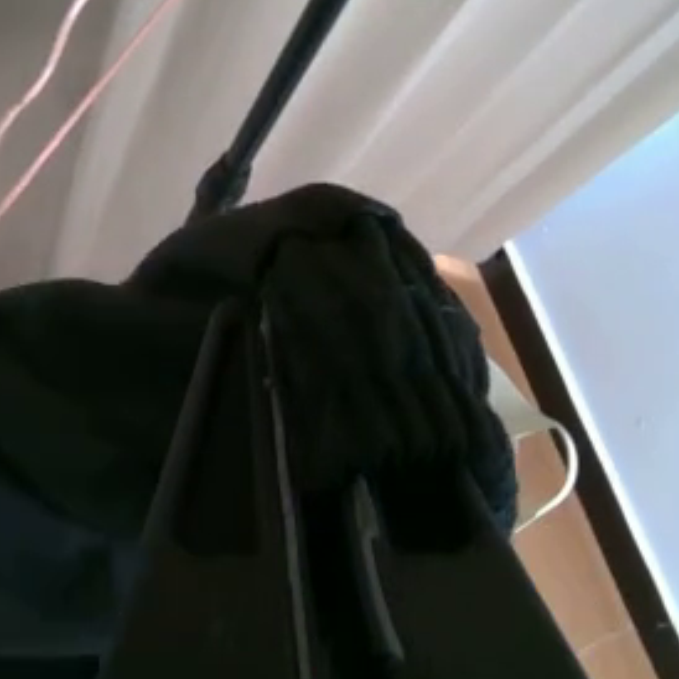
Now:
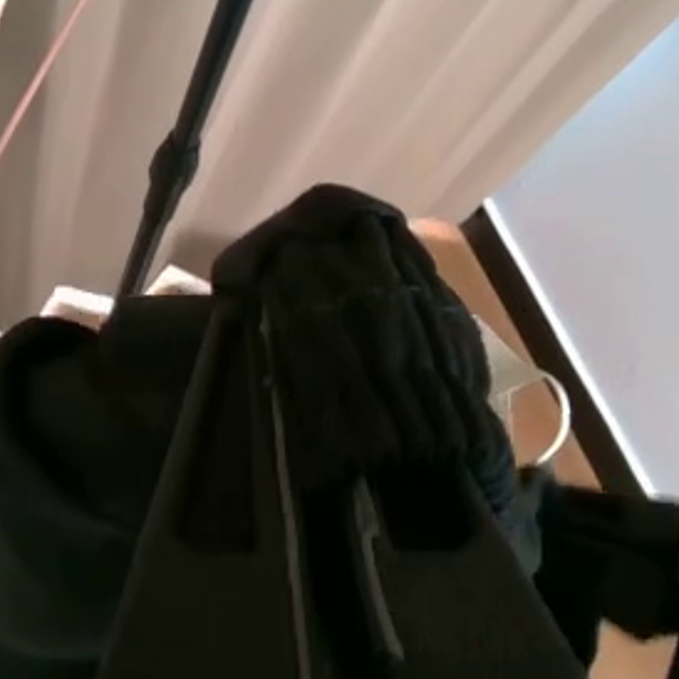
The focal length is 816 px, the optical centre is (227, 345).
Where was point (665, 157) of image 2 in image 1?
out of view
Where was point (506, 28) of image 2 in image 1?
[550, 79]
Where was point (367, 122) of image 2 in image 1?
[402, 158]
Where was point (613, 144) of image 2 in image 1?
[641, 203]
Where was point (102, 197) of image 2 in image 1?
[131, 207]
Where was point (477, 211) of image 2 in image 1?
[497, 253]
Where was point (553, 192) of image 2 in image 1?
[576, 243]
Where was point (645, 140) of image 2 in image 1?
[674, 201]
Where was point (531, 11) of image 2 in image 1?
[576, 64]
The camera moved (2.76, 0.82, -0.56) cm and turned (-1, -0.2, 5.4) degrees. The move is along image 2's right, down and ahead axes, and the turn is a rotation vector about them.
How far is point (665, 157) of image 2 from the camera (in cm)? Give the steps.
In image 1: out of view, so can't triangulate
Estimated depth ≈ 131.3 cm
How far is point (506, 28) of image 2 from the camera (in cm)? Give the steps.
In image 1: (550, 79)
Lens distortion: small
With the camera's turn undone = (550, 79) rotated by (1, 0.2, -5.4) degrees = (528, 33)
Shift in x = 528 − 506 = 22 px
Pixels from centre = 528 − 227 = 301 px
Depth = (focal length × move right − pixels from centre × move ahead) ÷ shift = (816 × 2.76 − 301 × (-0.56)) ÷ 22 = (2252.16 − (-168.56)) ÷ 22 = 2420.72 ÷ 22 = 110.0 cm
